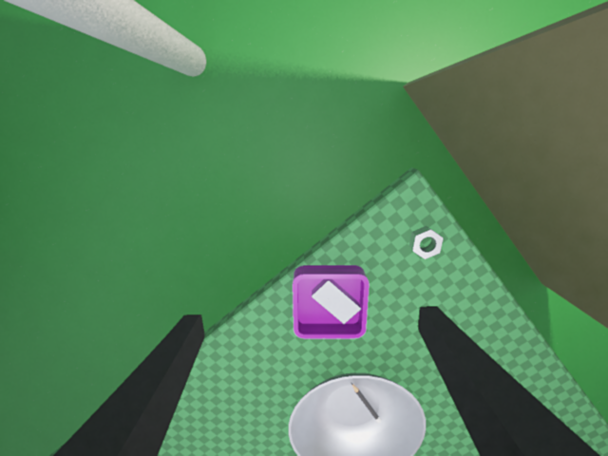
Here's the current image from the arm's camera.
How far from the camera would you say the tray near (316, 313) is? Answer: The picture puts the tray near (316, 313) at a depth of 16.8in.
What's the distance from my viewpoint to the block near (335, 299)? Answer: In camera coordinates, the block near (335, 299) has a depth of 15.8in.
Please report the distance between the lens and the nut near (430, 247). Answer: In camera coordinates, the nut near (430, 247) has a depth of 15.3in.
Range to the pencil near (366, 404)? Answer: The pencil near (366, 404) sits 18.2in from the camera.
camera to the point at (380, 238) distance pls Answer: From the viewpoint of this photo, the point at (380, 238) is 15.6in away.
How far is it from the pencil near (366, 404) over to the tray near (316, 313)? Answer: Measured point to point, the pencil near (366, 404) and the tray near (316, 313) are 6.5in apart.
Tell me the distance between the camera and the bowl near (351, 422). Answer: The bowl near (351, 422) has a depth from the camera of 19.1in.
